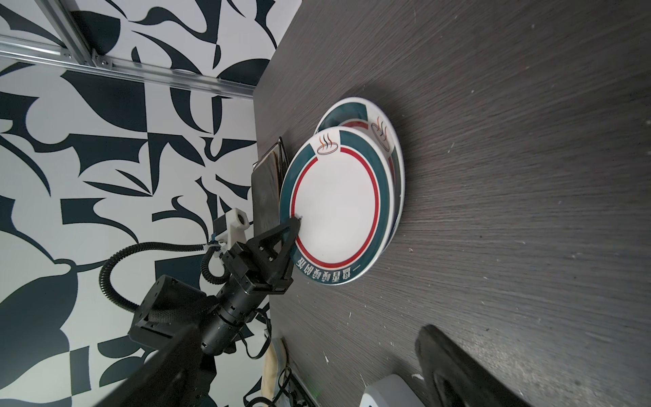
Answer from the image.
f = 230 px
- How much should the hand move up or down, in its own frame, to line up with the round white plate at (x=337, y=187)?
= 2.7 cm down
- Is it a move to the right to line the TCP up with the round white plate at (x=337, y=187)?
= yes
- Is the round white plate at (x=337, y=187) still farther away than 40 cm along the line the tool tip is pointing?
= no
